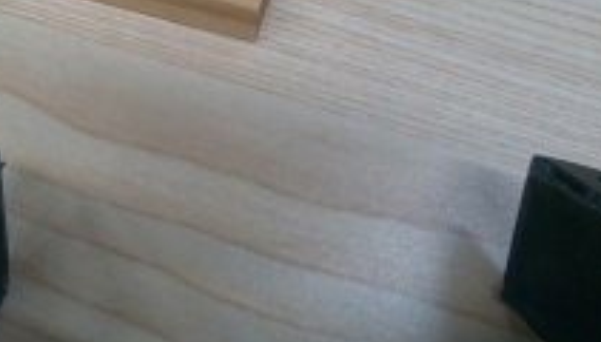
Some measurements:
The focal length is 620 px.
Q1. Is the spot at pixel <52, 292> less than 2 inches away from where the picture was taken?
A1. no

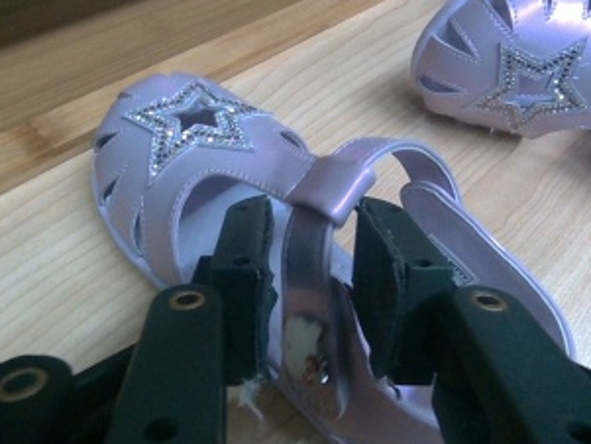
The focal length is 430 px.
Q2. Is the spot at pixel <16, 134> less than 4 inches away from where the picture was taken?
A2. no

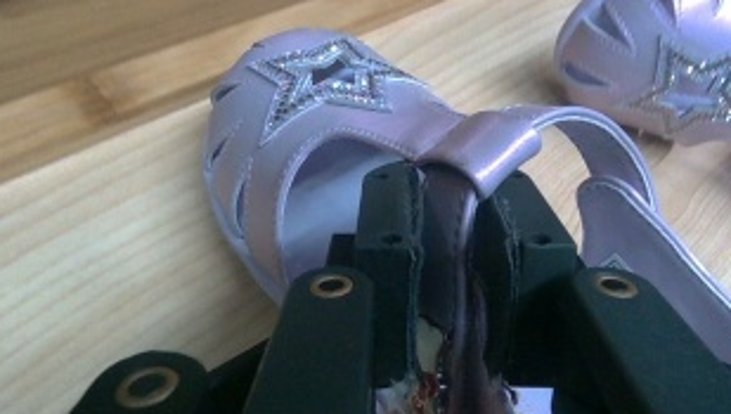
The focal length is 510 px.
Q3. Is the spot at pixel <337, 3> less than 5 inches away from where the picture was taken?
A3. no

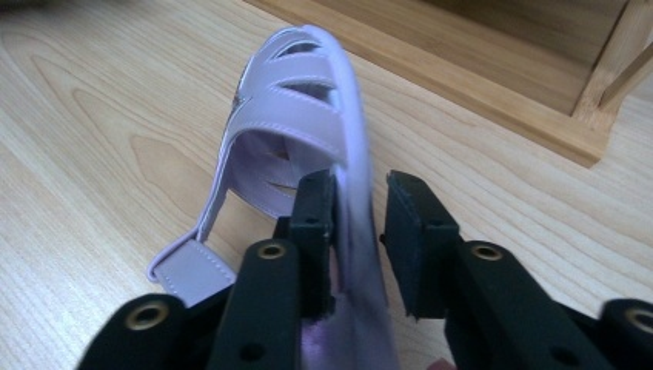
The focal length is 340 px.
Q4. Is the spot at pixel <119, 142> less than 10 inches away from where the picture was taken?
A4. yes

